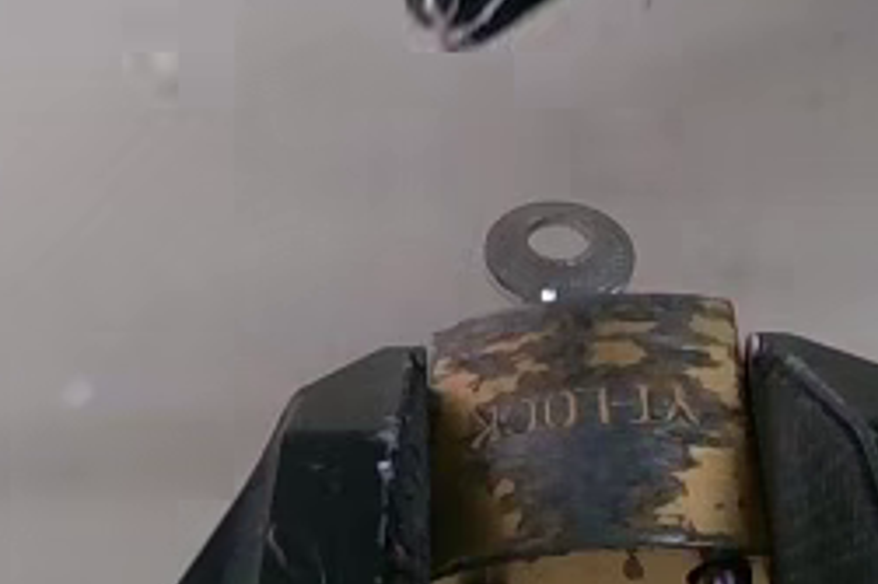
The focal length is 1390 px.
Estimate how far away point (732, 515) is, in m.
0.091
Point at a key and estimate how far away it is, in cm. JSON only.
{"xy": [557, 253], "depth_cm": 11.9}
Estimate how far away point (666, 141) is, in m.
0.274
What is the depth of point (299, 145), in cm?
28.2
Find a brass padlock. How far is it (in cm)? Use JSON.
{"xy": [592, 456], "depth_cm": 9.2}
